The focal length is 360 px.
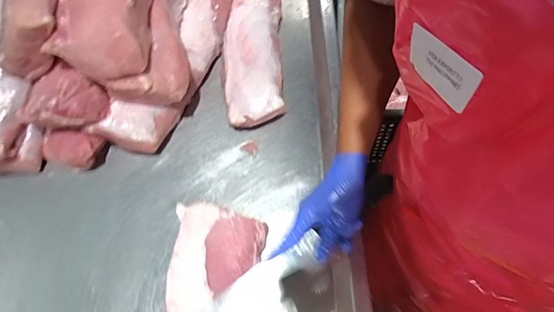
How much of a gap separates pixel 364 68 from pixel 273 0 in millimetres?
418

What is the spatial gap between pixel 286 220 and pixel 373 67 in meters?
0.290

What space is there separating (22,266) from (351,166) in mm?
518

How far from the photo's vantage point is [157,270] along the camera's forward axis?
0.557 meters

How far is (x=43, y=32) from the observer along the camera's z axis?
0.536 metres

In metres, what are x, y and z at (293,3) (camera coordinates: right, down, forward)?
(0.040, -0.328, 0.777)

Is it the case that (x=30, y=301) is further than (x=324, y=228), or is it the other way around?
(x=30, y=301)

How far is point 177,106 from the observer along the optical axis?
65.0 centimetres

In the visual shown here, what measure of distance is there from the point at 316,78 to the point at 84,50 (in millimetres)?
374

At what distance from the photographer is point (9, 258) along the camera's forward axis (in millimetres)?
583

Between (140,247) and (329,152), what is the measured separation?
338mm

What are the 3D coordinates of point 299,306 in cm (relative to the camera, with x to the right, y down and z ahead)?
(3.4, 21.6, 50.4)

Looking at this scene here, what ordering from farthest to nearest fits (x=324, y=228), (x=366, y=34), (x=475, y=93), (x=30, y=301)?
1. (x=30, y=301)
2. (x=324, y=228)
3. (x=366, y=34)
4. (x=475, y=93)

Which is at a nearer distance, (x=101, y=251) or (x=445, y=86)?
(x=445, y=86)

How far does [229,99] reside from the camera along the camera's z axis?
0.643 m

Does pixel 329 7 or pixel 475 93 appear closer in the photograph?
pixel 475 93

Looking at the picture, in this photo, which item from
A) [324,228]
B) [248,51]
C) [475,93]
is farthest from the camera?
[248,51]

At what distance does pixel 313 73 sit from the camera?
67.9 centimetres

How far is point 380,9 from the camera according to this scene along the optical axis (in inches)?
15.27

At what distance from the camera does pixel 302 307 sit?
50.4cm

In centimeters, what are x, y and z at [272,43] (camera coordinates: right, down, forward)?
(-0.6, -21.4, 68.6)

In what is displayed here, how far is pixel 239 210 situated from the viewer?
592mm

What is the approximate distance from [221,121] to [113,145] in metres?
0.189
